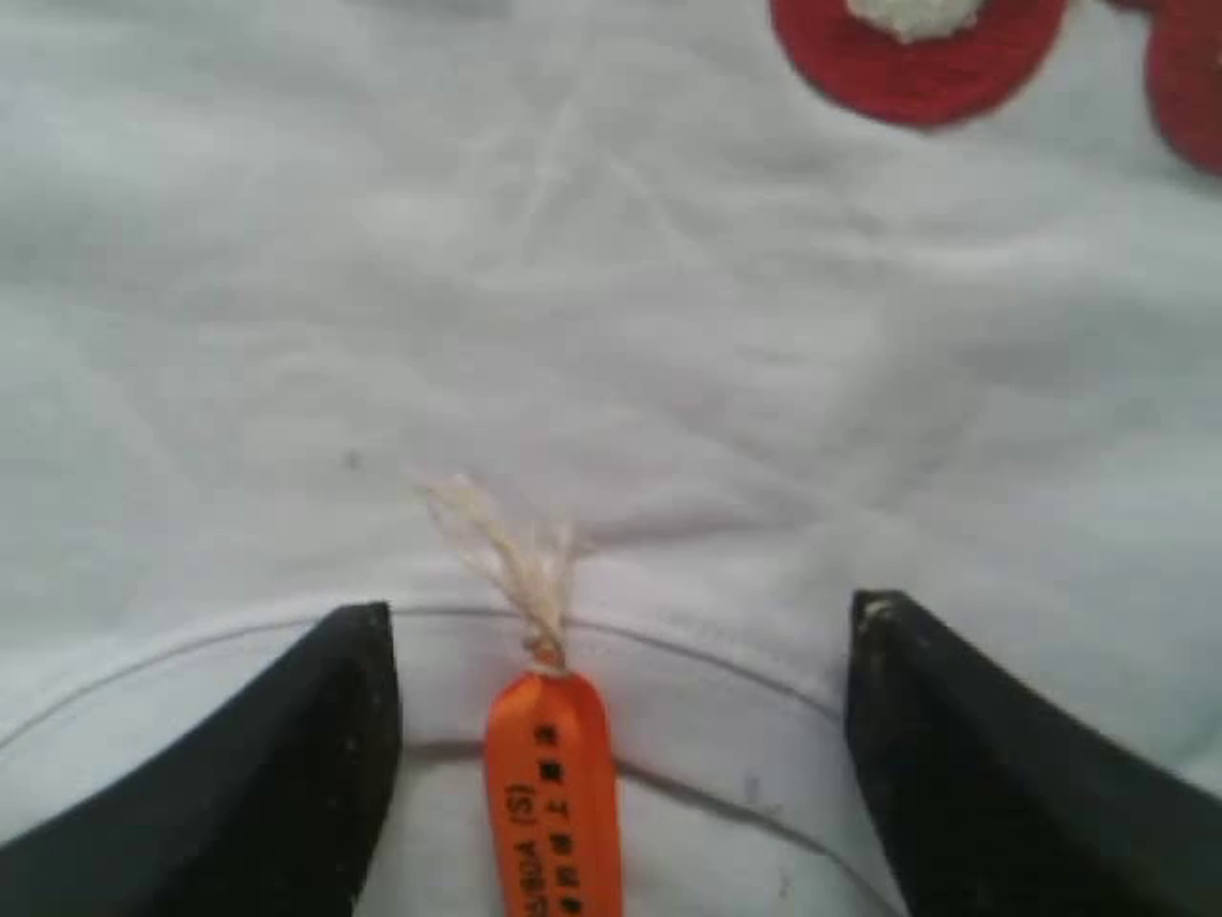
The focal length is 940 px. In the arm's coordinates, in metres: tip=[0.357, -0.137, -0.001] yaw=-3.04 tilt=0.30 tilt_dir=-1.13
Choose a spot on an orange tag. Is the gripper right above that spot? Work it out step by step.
Orange tag: at (548, 784)
Going straight down, the gripper lands at: (630, 628)
Offset right in the picture ≈ -0.010 m
Offset up in the picture ≈ -0.017 m
Picture right, in the arm's axes = (cos(yaw), sin(yaw)) = (cos(-3.04), sin(-3.04)) = (-0.995, -0.101)
Picture up, in the arm's axes = (-sin(yaw), cos(yaw)) = (0.101, -0.995)
Move = offset right × picture right + offset up × picture up = -0.010 × (-0.995, -0.101) + (-0.017) × (0.101, -0.995) = (0.008, 0.018) m
Goal = tip + move = (0.357, -0.137) + (0.008, 0.018) = (0.365, -0.119) m
Distance to move = √(0.008² + 0.018²) = 0.01970 m
Lined up (within 0.02 m)? 0.01970 < 0.02, so yes
